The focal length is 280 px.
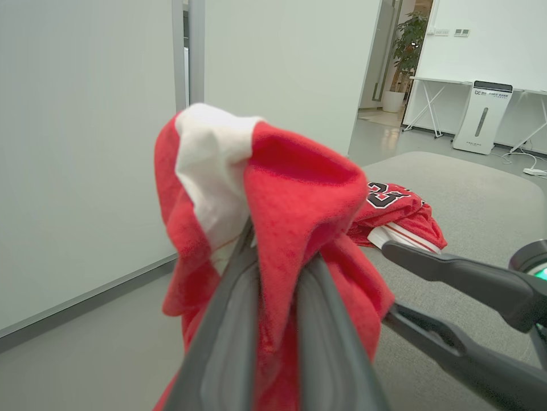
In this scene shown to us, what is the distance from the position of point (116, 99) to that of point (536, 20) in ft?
11.421

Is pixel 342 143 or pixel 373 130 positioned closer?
pixel 342 143

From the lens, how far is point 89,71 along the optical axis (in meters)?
0.526

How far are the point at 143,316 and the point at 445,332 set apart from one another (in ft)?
2.584

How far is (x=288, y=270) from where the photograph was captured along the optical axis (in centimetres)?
7.2

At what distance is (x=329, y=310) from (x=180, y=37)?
0.751 m

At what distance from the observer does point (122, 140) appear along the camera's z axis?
62.3 centimetres

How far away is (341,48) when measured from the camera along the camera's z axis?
3.624 ft

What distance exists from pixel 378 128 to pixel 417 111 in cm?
47.8

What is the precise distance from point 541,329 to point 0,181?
2.400ft

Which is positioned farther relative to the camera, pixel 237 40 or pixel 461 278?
pixel 237 40

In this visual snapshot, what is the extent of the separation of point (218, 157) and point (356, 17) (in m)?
1.321

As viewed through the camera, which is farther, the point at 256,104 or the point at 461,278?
the point at 256,104

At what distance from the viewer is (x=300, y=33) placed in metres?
0.911

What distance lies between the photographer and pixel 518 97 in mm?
2656

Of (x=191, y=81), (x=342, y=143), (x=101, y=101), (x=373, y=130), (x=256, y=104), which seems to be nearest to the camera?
(x=101, y=101)

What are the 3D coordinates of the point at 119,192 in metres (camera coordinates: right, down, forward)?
(-0.370, -0.031, 0.662)

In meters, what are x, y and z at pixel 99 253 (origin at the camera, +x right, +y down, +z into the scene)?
(-0.430, 0.118, 0.677)

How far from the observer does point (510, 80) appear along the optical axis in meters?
2.593

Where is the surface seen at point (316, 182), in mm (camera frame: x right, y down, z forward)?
(12, -7, 79)

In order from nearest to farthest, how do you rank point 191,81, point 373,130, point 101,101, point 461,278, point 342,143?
point 461,278
point 101,101
point 191,81
point 342,143
point 373,130

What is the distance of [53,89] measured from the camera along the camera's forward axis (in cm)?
49.4

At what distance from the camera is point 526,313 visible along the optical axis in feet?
0.426
